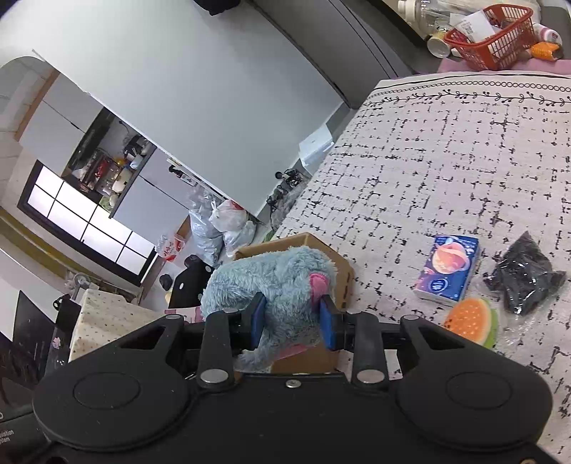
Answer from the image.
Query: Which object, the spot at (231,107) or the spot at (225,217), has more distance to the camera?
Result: The spot at (225,217) is more distant.
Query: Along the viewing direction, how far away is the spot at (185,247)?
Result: Close to 2.26 m.
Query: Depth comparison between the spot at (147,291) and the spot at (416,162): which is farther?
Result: The spot at (147,291) lies farther out.
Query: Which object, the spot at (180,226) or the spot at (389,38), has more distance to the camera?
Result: It's the spot at (180,226).
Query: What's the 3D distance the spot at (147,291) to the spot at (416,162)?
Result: Roughly 2.90 m in a straight line.
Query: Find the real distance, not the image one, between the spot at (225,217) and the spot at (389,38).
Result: 1.16 m
